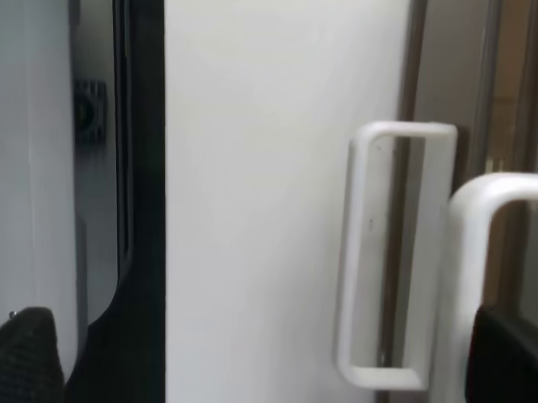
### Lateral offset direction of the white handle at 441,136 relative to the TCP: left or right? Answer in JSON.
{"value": "right"}

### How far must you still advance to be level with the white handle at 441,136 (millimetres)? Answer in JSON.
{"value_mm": 92}

